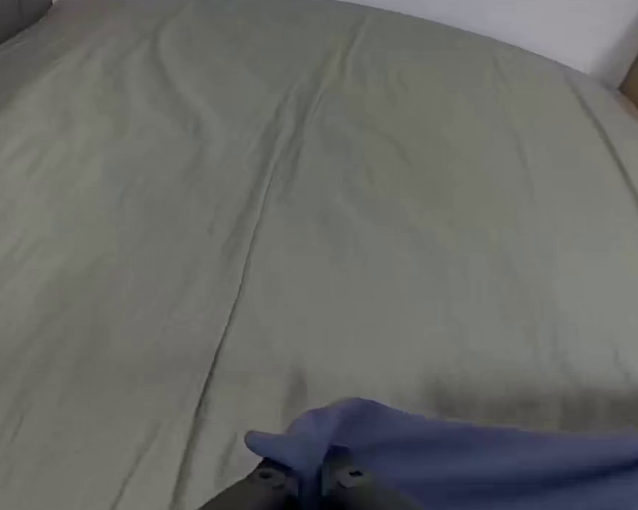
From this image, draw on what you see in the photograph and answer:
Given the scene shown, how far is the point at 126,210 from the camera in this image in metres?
0.326

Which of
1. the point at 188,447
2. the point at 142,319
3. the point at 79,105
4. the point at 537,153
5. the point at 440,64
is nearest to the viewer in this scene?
the point at 188,447

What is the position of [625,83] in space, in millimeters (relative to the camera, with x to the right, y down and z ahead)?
(882, -508, 922)

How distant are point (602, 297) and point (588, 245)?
73mm

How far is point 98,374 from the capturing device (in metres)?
0.233

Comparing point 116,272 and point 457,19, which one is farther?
point 457,19

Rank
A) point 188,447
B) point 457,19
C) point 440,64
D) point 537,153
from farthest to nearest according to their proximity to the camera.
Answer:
point 457,19 → point 440,64 → point 537,153 → point 188,447

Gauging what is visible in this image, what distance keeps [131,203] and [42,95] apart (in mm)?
275

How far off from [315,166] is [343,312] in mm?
167

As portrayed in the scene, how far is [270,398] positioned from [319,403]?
31 millimetres

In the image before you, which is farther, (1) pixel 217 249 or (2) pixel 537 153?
(2) pixel 537 153

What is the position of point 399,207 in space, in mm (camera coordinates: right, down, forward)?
(75, -45, 381)

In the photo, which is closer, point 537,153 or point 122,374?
point 122,374

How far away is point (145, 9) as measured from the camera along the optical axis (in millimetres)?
679

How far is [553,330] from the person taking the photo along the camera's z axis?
0.318 metres

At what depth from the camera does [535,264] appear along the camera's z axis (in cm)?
36.5

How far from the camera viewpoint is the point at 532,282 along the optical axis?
349 millimetres

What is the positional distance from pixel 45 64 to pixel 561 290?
0.734 meters

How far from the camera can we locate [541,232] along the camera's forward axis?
398mm

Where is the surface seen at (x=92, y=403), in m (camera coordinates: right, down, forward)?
(-0.141, 0.091, 0.220)

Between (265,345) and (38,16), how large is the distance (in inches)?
36.19

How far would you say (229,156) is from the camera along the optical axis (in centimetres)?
39.1

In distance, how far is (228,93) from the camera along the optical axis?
0.471 metres
